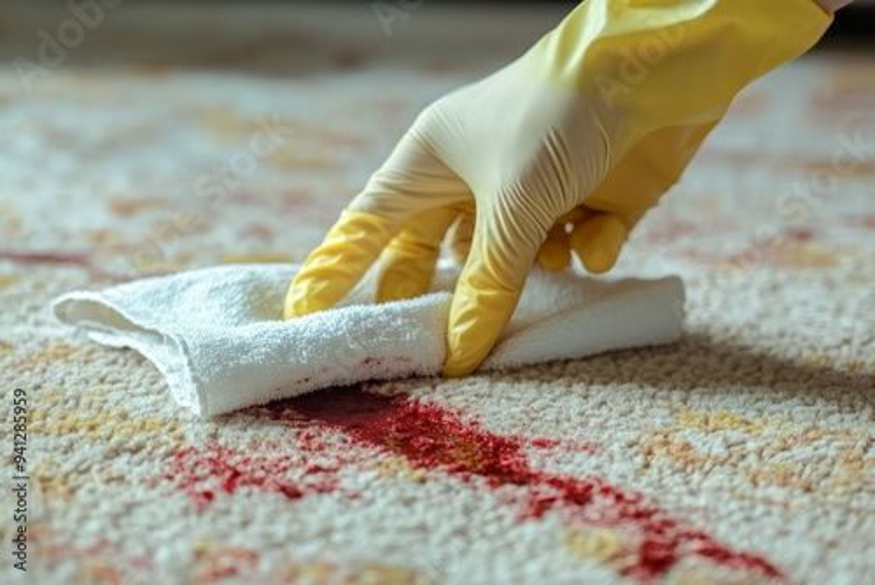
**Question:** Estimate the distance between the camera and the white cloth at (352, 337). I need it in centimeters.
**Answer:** 75.4cm

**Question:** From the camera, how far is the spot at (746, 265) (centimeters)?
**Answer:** 95.9cm

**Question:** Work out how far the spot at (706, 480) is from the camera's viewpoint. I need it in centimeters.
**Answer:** 68.5cm

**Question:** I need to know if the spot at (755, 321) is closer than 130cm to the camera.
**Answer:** Yes

